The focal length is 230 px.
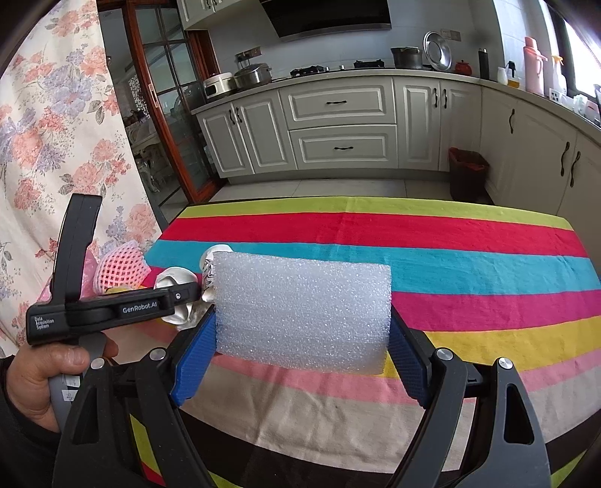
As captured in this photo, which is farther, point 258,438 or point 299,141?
point 299,141

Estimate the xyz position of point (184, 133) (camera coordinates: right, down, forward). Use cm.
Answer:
(-105.5, -103.0, 170.4)

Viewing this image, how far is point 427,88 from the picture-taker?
38.68 inches

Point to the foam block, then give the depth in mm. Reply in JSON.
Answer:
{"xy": [302, 310], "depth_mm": 99}

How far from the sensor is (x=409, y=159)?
1360mm

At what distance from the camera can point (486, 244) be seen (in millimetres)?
230

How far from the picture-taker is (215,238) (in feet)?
1.174

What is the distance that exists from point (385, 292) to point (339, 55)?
2.022 metres

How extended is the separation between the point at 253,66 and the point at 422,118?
1336mm

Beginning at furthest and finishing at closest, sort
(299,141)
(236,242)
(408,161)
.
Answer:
(299,141) > (408,161) > (236,242)

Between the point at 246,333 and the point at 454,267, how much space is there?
234 mm

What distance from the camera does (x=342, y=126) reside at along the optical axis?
135.1 centimetres

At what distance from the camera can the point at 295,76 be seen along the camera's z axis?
132.0 centimetres

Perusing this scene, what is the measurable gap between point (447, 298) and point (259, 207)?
322 millimetres

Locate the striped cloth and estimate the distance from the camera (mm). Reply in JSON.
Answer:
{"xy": [470, 270], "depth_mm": 212}

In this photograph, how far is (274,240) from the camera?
0.321 meters

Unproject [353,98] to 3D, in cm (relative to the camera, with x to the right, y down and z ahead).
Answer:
(32.1, -92.6, 119.4)

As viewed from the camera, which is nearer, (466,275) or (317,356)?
(317,356)

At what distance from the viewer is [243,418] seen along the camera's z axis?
0.506 feet
